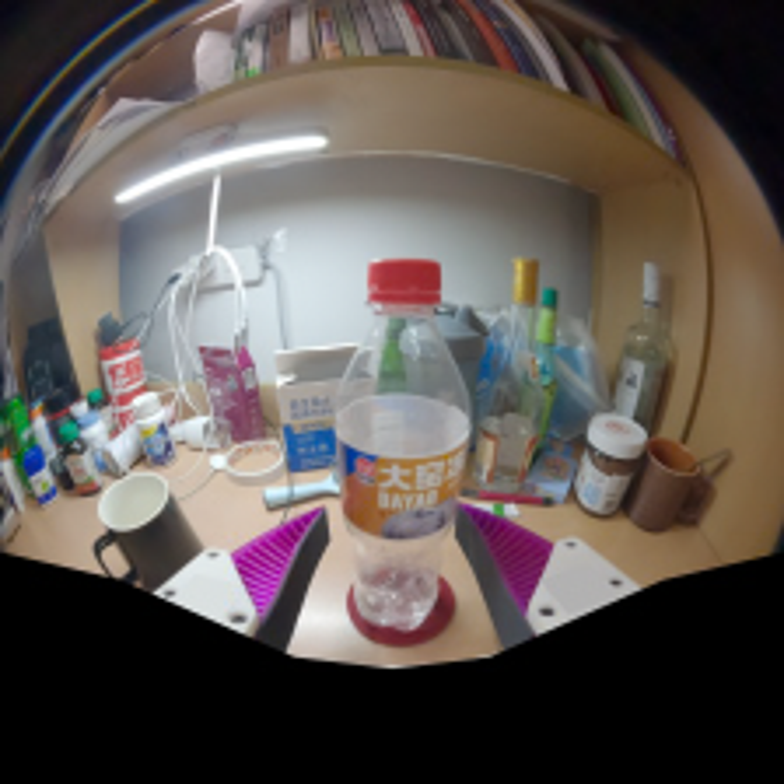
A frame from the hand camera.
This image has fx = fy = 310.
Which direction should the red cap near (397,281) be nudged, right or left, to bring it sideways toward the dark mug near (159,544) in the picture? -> left
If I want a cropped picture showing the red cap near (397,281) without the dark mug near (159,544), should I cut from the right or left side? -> left
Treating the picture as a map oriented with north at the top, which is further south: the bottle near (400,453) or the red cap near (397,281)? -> the bottle
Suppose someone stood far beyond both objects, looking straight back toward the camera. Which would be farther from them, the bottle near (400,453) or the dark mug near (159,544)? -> the bottle
